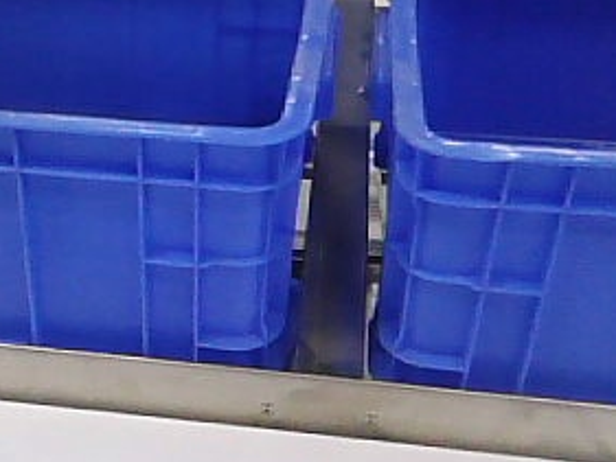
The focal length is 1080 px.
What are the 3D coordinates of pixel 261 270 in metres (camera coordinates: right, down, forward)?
(-0.024, 0.020, 0.564)

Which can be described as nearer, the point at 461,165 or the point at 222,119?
the point at 461,165

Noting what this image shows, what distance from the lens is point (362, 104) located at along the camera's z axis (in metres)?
0.86

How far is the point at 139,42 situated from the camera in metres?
0.81

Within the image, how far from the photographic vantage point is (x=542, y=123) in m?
0.84

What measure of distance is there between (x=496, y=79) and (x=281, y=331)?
312 millimetres

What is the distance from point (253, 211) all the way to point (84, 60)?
0.34 metres

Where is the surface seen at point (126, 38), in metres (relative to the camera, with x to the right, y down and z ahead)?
(-0.137, -0.146, 0.813)

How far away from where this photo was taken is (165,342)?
1.945ft

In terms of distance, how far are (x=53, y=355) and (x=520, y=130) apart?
41.7cm

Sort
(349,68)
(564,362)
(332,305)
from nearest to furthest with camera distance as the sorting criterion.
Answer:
(564,362), (332,305), (349,68)

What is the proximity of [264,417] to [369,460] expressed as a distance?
6.3cm

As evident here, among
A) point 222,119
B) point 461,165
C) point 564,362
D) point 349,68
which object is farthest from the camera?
point 349,68

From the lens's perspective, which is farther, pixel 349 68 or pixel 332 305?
pixel 349 68

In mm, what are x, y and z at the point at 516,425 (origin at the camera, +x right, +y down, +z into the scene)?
(109, 104, 591)

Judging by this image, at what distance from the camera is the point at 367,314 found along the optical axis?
0.64 meters

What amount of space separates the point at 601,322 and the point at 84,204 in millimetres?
266

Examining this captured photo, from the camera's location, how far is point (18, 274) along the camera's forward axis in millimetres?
573

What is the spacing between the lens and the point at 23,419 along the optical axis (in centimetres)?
58.5

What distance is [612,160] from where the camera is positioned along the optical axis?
510mm

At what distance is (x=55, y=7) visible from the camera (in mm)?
802

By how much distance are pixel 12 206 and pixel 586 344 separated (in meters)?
0.30
